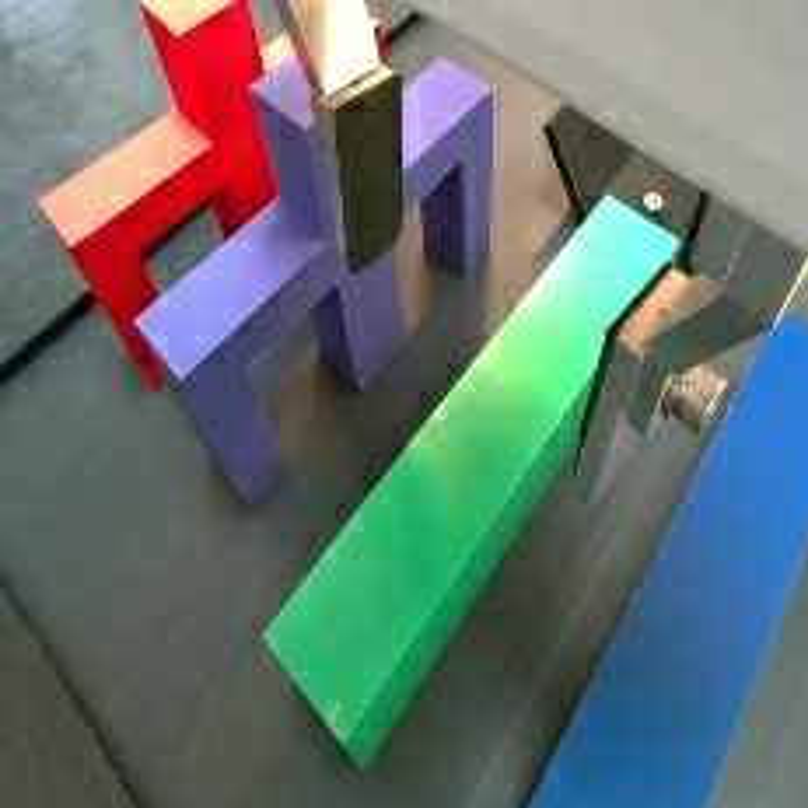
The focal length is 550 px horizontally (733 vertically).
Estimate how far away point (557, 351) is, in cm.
21.0
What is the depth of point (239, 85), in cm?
22.0
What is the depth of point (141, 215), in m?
0.215
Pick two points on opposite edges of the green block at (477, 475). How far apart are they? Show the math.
Physical span ≈ 4.8 cm
Edge pixels: (418, 437), (530, 510)
Apparent span = √((530 - 418)² + (510 - 437)²) = 134 px
